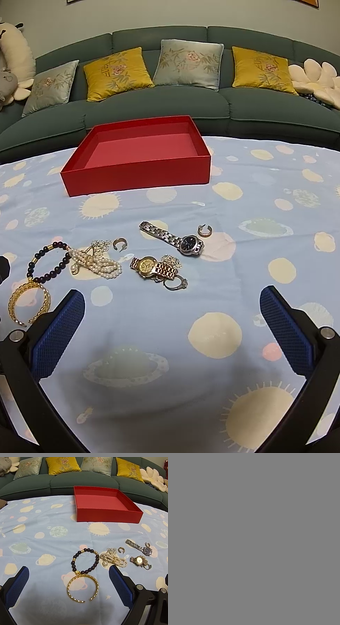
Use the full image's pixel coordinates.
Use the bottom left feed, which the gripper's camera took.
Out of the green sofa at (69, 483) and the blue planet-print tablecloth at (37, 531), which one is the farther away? The green sofa.
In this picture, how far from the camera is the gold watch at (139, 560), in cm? Roughly 20.9cm.
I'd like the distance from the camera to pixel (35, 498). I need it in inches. Roughly 16.8in.
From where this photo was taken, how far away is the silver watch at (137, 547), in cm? Roughly 25.1cm.
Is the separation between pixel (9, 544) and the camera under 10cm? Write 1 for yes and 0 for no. 0
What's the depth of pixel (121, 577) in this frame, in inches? Roughly 3.5in.
